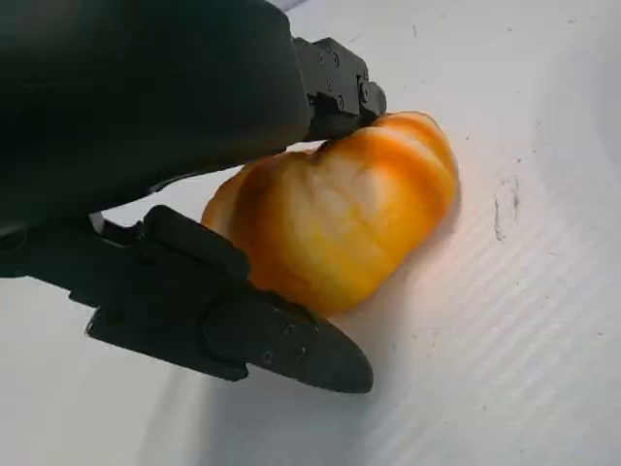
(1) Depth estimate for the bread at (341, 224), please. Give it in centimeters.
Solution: 12.4 cm
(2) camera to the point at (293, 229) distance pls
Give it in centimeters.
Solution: 12.3 cm
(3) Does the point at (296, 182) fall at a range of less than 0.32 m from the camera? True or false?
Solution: true
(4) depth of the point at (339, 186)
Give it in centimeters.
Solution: 12.7 cm
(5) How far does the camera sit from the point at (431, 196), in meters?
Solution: 0.133 m
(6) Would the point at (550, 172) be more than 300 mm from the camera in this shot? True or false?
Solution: false
